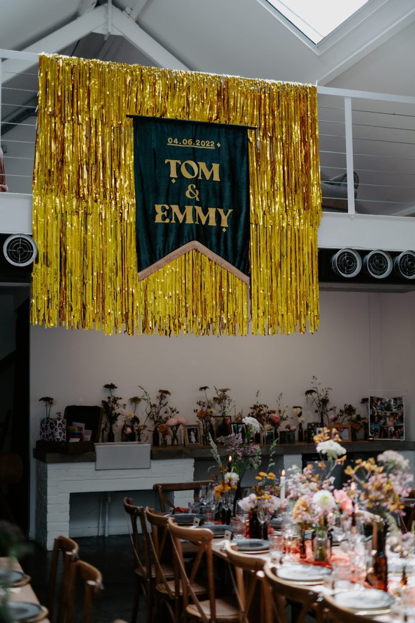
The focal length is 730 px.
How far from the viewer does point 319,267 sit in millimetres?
5941

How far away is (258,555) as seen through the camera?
153 inches

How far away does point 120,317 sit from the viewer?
545 centimetres

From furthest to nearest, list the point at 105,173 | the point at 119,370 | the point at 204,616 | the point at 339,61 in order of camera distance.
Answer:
the point at 119,370 > the point at 339,61 > the point at 105,173 > the point at 204,616

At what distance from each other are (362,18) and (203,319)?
10.3 ft

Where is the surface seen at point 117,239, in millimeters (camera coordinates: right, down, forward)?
(-679, -547, 5543)

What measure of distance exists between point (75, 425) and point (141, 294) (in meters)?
2.83

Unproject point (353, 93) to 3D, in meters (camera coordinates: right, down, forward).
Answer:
(1.23, -1.84, 6.16)

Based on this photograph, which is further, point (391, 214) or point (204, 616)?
point (391, 214)

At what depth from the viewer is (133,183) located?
5629 millimetres

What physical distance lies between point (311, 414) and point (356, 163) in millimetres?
3084

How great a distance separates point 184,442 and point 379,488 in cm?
514

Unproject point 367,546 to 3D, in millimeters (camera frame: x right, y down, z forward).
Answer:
(693, 1016, 3164)

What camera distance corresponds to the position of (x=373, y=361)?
9461 millimetres

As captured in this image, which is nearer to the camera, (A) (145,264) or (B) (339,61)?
(A) (145,264)

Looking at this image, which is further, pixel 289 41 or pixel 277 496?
pixel 289 41

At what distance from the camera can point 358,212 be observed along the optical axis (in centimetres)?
926

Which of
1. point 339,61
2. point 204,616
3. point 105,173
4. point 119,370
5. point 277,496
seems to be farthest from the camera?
point 119,370

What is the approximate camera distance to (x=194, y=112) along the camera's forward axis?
5836 mm

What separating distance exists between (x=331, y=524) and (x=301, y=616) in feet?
2.00

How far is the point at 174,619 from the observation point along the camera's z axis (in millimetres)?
4133

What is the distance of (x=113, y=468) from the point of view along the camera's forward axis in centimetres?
739

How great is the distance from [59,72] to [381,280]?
2958 millimetres
